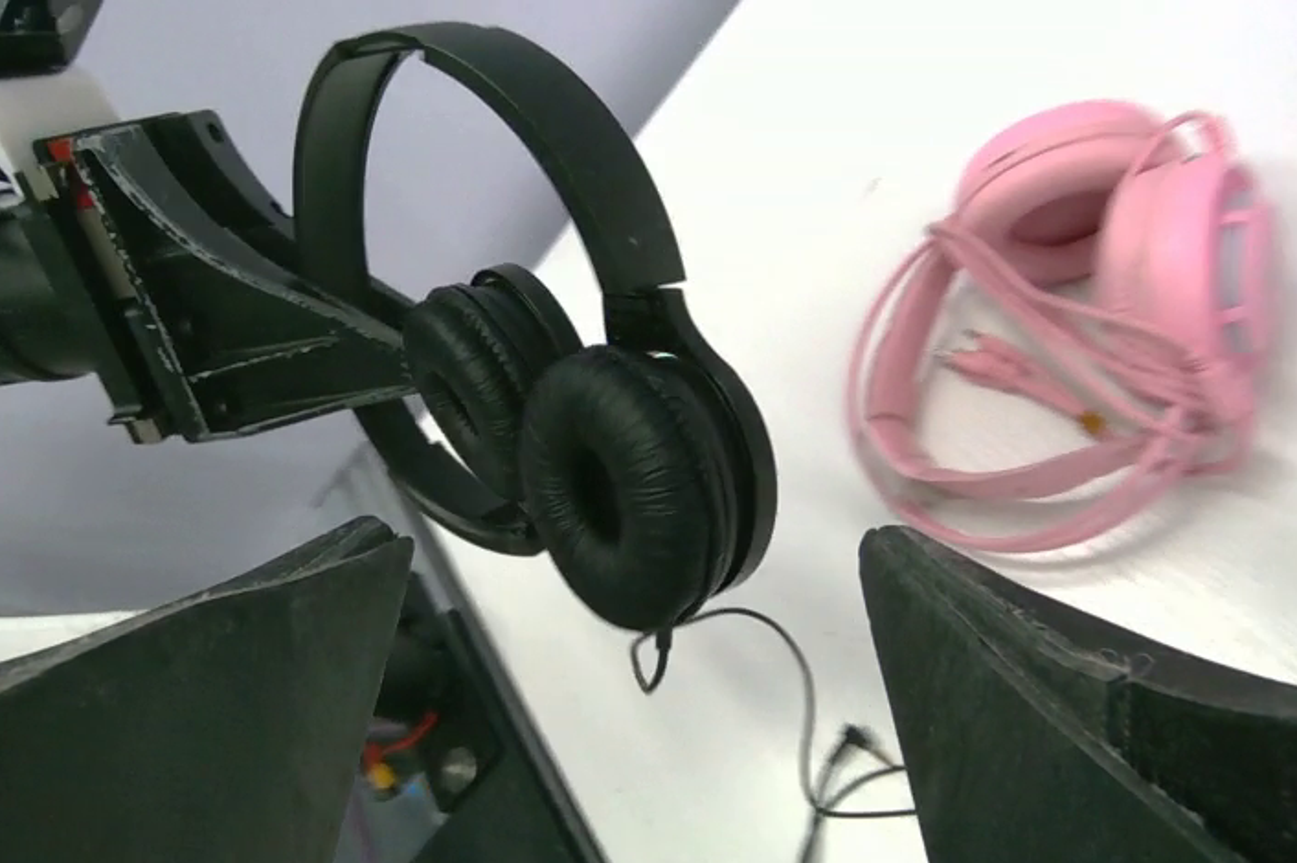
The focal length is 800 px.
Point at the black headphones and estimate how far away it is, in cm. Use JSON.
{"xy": [609, 439], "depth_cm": 17.5}
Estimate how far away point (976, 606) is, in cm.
10.0
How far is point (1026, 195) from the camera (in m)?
0.363
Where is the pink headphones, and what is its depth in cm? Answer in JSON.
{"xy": [1090, 197], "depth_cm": 36.4}
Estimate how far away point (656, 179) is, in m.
0.680
